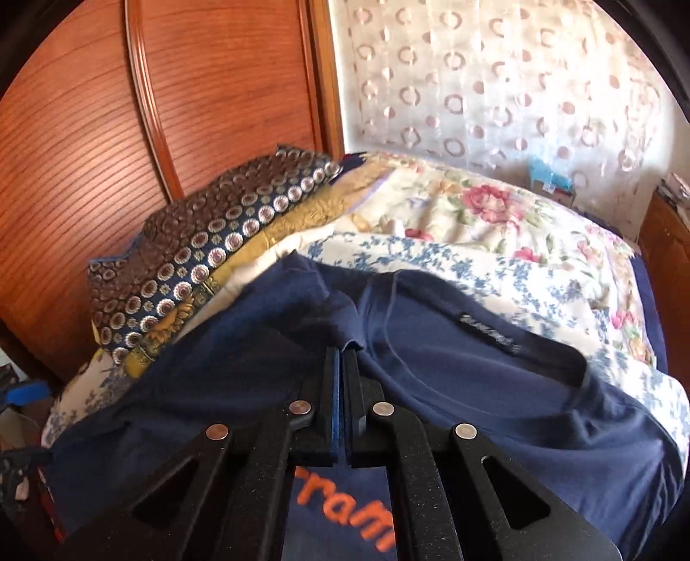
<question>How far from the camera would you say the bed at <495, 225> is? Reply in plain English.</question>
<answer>That's 74.5 cm.</answer>
